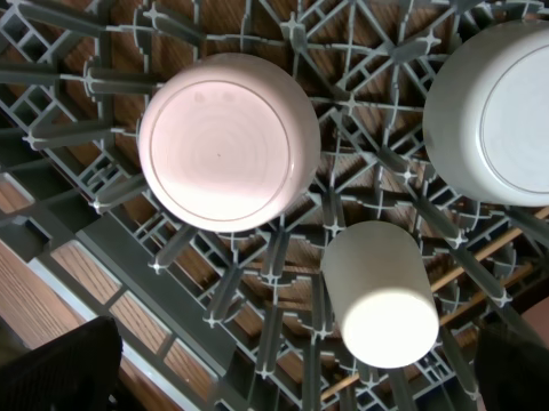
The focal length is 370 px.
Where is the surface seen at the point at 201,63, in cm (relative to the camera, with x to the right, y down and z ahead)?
(-4.0, -7.9, 20.9)

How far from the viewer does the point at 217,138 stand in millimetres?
210

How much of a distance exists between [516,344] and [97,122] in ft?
0.972

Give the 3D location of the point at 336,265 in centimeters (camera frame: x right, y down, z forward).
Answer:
(4.4, 4.2, 25.7)

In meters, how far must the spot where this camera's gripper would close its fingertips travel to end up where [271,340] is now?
0.208

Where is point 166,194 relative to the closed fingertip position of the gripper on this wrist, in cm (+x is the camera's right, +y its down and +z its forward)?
(-6.9, -4.0, 12.8)

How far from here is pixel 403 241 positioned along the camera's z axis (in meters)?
0.253

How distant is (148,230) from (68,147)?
0.300 ft

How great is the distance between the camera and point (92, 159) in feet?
1.023

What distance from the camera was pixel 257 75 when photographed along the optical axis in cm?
20.5

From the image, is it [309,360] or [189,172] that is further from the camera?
[309,360]

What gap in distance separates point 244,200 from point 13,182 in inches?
6.88

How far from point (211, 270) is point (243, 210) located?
130mm

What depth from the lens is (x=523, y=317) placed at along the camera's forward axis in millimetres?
264

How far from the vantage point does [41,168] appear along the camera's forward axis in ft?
0.981

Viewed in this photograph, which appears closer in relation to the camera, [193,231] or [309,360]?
[193,231]

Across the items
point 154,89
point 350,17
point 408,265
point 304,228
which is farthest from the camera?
point 304,228

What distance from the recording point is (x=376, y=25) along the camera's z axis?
0.253 meters

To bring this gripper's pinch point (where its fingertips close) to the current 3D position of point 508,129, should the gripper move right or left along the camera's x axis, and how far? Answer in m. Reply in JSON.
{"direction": "right", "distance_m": 0.123}

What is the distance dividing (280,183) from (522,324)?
0.207 meters

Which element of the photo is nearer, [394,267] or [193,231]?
[394,267]

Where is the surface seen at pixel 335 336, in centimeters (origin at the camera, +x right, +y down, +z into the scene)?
(5.8, 12.3, 34.4)

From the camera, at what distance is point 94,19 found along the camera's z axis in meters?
0.269

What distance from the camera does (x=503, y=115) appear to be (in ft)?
0.633

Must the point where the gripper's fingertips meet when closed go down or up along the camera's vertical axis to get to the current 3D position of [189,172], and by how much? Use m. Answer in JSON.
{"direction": "up", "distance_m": 0.053}

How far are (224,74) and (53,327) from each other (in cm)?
32.3

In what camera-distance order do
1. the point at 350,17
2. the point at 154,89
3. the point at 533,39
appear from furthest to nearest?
1. the point at 154,89
2. the point at 350,17
3. the point at 533,39
